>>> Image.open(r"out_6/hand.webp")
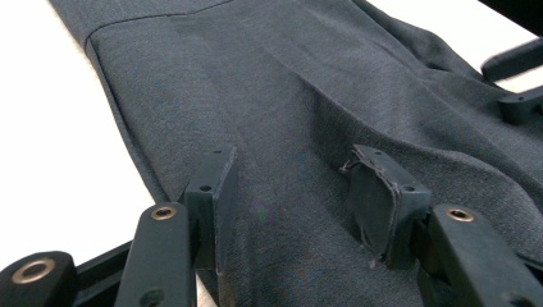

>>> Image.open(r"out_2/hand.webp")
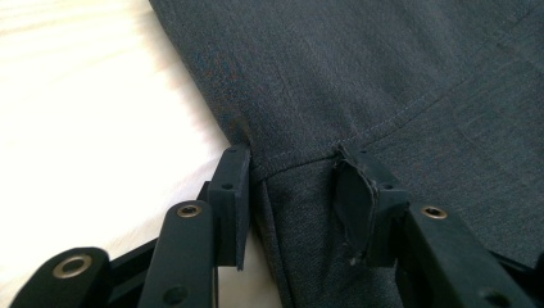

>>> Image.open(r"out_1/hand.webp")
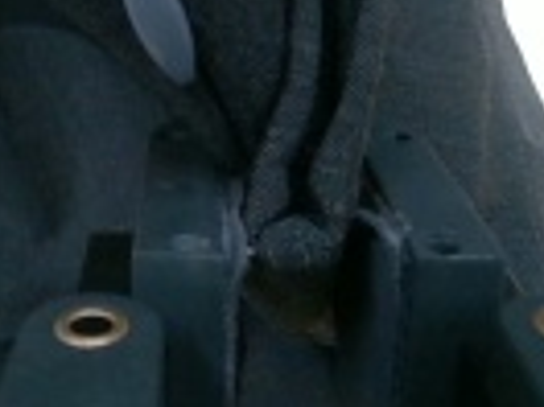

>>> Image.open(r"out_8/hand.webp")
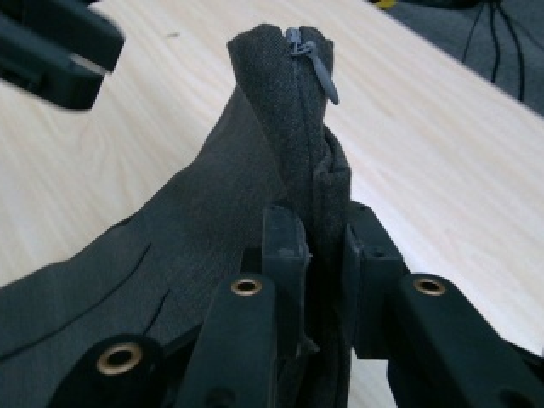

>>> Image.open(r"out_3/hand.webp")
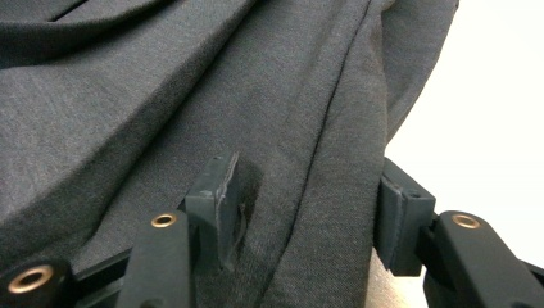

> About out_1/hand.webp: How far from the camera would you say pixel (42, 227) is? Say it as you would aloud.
Twenty-three centimetres.
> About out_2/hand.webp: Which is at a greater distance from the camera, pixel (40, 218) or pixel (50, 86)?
Pixel (50, 86).
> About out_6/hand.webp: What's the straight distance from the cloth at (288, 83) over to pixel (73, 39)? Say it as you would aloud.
Fifteen centimetres.
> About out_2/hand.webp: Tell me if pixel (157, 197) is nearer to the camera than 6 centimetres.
No.
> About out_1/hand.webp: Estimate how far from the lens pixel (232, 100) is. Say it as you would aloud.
Nine centimetres.
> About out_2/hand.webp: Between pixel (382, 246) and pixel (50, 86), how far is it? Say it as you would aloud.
Fourteen centimetres.
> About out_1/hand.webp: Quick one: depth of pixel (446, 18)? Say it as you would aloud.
Fourteen centimetres.
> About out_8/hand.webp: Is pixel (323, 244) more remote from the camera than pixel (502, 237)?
No.
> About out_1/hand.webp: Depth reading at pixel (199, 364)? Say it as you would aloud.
Eight centimetres.
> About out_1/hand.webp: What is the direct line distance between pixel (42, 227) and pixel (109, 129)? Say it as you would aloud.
Three centimetres.
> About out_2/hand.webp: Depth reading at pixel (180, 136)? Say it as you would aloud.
Twelve centimetres.
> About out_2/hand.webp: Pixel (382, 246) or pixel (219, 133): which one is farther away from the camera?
Pixel (219, 133).
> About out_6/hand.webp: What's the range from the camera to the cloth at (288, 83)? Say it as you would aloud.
Eighteen centimetres.
